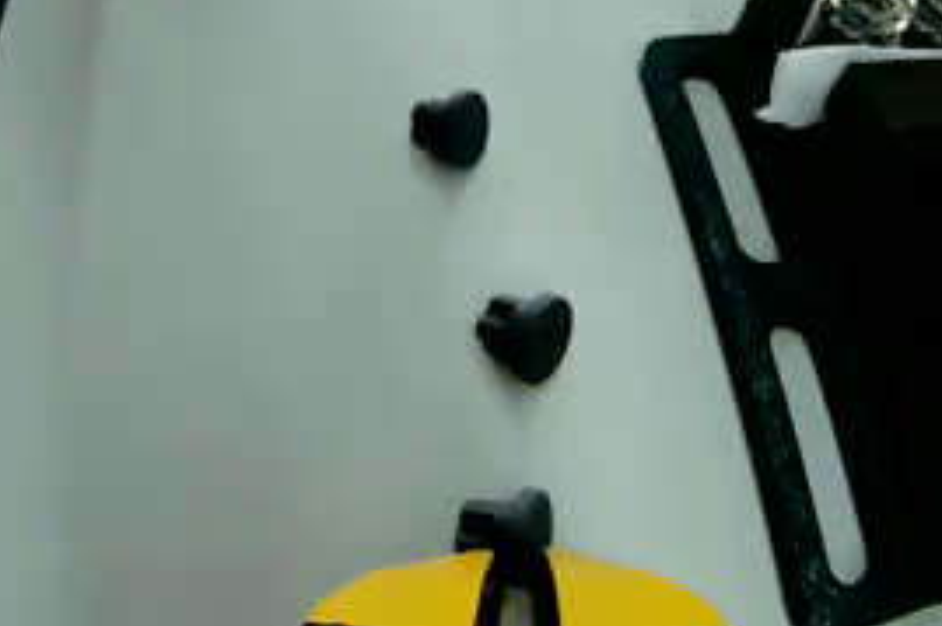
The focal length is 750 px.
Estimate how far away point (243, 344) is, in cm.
15.5
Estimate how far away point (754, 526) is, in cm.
13.4
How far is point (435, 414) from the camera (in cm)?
14.8
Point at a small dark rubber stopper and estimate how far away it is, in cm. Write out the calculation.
Location: (523, 333)
Opposite edges: (481, 339), (569, 339)
Size in the image = 569 − 481 = 88 px
Real size ≈ 1.8 cm
Depth = focal length × real size ÷ size in the image = 750 × 1.8 ÷ 88 = 15.3 cm
